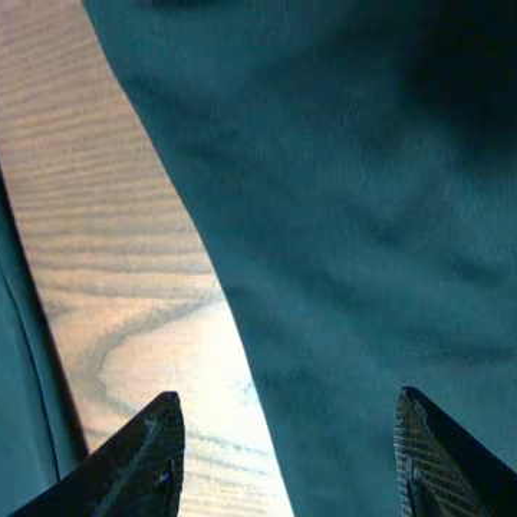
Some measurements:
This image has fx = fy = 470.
* **the black trousers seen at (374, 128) alignment move from the tool axis:** Right 28 mm / up 46 mm
* **end effector to the black trousers axial:** 84 mm
